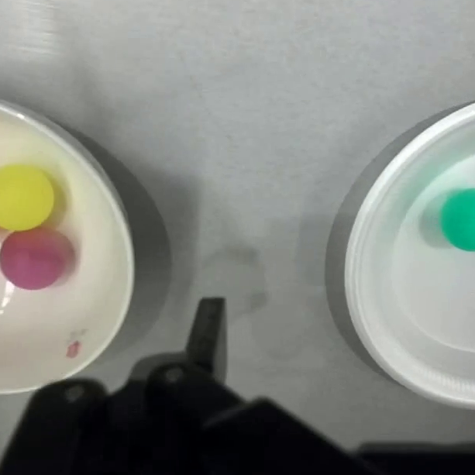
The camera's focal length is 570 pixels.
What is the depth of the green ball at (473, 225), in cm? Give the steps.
Actual size ≈ 3.9 cm
Endpoints: (473, 188), (473, 251)
Size in the image = 251 − 188 = 63 px
Depth = focal length × actual size / size in the image = 570 × 3.9 / 63 = 35.3 cm
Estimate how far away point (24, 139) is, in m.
0.335
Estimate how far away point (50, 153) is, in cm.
34.0
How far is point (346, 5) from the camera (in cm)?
33.0
